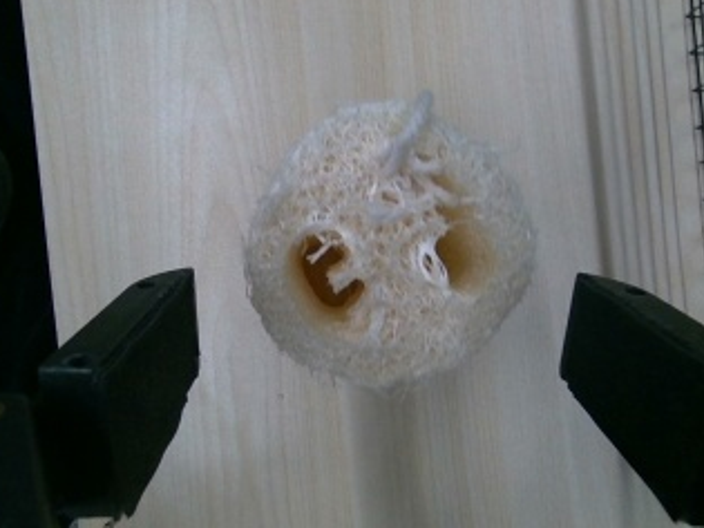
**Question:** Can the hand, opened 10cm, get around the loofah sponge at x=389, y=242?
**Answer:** yes

